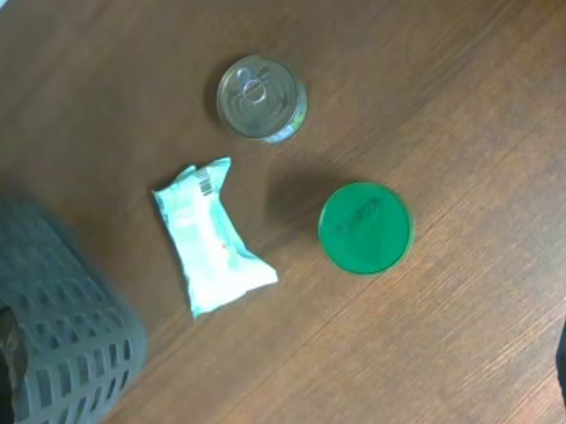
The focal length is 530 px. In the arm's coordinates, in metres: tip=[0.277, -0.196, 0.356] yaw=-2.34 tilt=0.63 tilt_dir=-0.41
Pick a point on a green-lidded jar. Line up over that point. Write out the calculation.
Green-lidded jar: pixel (366, 229)
Where the gripper would land: (397, 253)
Offset right in the picture ≈ -0.022 m
Offset up in the picture ≈ 0.017 m
Picture right, in the arm's axes = (cos(yaw), sin(yaw)) = (cos(-2.34), sin(-2.34)) = (-0.696, -0.718)
Picture up, in the arm's axes = (-sin(yaw), cos(yaw)) = (0.718, -0.696)
Move = offset right · picture right + offset up · picture up = -0.022 · (-0.696, -0.718) + 0.017 · (0.718, -0.696) = (0.028, 0.004) m
New position = tip + move = (0.277, -0.196) + (0.028, 0.004) = (0.305, -0.192) m
Distance to move = √(0.028² + 0.004²) = 0.028 m
Lined up to begin with (within 0.02 m)? 0.028 ≥ 0.02, so no
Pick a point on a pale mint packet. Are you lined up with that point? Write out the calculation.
Pale mint packet: pixel (224, 271)
Where the gripper would land: (397, 253)
Offset right in the picture ≈ -0.150 m
Offset up in the picture ≈ -0.020 m
Picture right, in the arm's axes = (cos(yaw), sin(yaw)) = (cos(-2.34), sin(-2.34)) = (-0.696, -0.718)
Picture up, in the arm's axes = (-sin(yaw), cos(yaw)) = (0.718, -0.696)
Move = offset right · picture right + offset up · picture up = -0.150 · (-0.696, -0.718) + (-0.020) · (0.718, -0.696) = (0.090, 0.122) m
New position = tip + move = (0.277, -0.196) + (0.090, 0.122) = (0.367, -0.074) m
Distance to move = √(0.090² + 0.122²) = 0.152 m
Lined up (within 0.02 m)? 0.152 ≥ 0.02, so no
